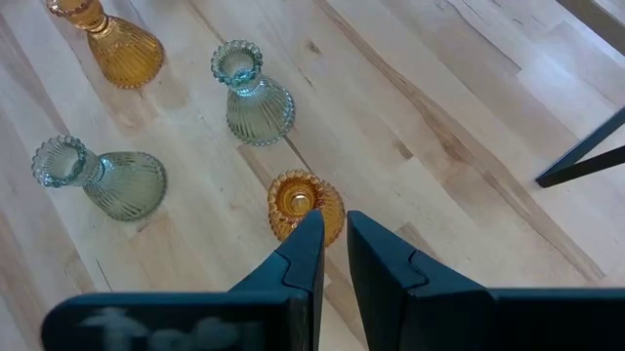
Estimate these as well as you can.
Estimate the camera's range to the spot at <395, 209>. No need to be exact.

The distance between the lens and the spot at <395, 209> is 29 centimetres.

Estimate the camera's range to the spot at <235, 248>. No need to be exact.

The distance between the lens and the spot at <235, 248> is 29 centimetres.

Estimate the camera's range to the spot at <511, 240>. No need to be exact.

The distance between the lens and the spot at <511, 240> is 28 centimetres.

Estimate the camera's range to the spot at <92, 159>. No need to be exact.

The distance between the lens and the spot at <92, 159> is 24 centimetres.

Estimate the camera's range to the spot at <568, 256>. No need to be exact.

The distance between the lens and the spot at <568, 256> is 27 centimetres.

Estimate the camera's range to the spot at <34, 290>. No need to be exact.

The distance between the lens and the spot at <34, 290> is 29 centimetres.

